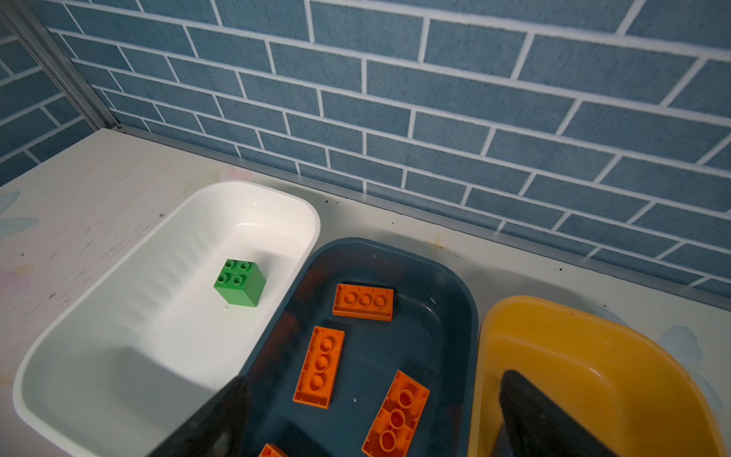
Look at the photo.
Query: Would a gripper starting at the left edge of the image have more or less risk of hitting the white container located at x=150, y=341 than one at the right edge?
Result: More.
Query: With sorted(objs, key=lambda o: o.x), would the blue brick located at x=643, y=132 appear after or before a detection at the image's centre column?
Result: After.
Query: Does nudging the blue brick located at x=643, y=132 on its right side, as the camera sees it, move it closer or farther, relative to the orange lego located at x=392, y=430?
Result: Closer.
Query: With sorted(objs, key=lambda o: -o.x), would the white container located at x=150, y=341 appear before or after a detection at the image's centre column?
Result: After.
